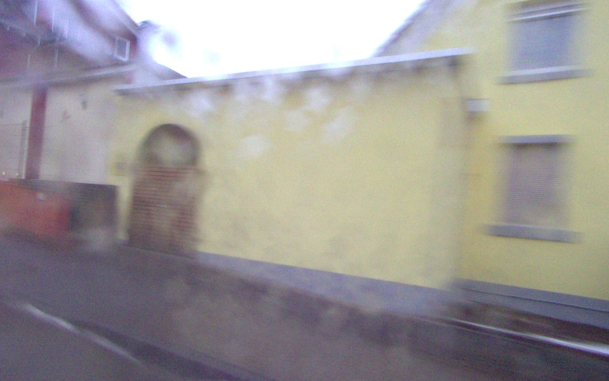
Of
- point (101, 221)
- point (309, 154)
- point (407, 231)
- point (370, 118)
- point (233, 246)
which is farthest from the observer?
point (101, 221)

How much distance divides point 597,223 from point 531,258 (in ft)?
3.61

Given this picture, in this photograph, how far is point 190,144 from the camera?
455 inches

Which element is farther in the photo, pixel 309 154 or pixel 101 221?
pixel 101 221

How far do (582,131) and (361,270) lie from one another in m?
4.22

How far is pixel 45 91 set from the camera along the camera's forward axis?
1198 centimetres

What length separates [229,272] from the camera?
7.73m

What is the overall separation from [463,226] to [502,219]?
660 mm

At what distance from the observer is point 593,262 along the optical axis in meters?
6.72

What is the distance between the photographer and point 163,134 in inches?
421

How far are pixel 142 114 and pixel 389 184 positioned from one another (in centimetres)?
577

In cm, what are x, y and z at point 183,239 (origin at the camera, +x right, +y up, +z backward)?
(-247, -96, -832)

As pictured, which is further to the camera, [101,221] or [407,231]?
[101,221]

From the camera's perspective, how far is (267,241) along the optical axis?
24.5 ft

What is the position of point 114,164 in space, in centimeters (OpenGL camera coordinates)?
(-437, 58, -944)

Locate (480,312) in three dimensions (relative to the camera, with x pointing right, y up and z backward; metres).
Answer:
(2.79, -1.87, -6.59)

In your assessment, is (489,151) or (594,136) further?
(489,151)

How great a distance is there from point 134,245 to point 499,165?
7.48 m

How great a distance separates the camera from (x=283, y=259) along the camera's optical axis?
7294mm

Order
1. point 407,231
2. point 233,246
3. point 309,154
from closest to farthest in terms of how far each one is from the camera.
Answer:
point 407,231
point 309,154
point 233,246

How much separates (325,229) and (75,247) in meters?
5.18

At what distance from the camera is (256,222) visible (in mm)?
7630

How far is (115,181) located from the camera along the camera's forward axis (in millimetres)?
9401
